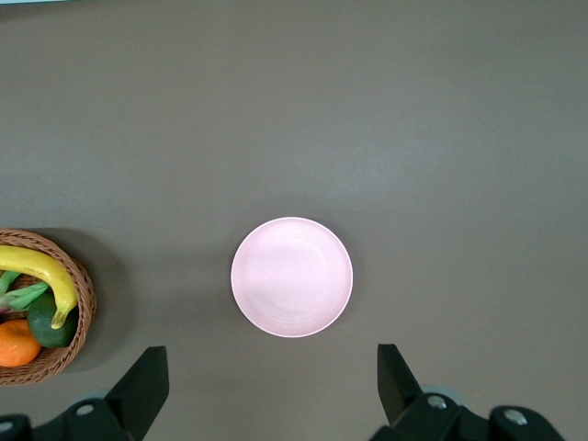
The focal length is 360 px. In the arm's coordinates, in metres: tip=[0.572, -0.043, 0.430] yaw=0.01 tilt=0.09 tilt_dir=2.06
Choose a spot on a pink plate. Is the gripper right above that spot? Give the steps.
Pink plate: pixel (290, 273)
Going straight down, the gripper lands at: (298, 247)
Error right in the image ≈ -0.012 m
Error up in the image ≈ -0.043 m
Image right, in the arm's axes = (cos(yaw), sin(yaw)) = (cos(0.01), sin(0.01)) = (1.000, 0.010)
Image up, in the arm's axes = (-sin(yaw), cos(yaw)) = (-0.010, 1.000)
Move = error right · image right + error up · image up = -0.012 · (1.000, 0.010) + (-0.043) · (-0.010, 1.000) = (-0.012, -0.043) m
Target = tip + move = (0.572, -0.043) + (-0.012, -0.043) = (0.560, -0.086) m
Distance to move = √((-0.012)² + (-0.043)²) = 0.045 m
Lined up (within 0.02 m)? 0.045 ≥ 0.02, so no
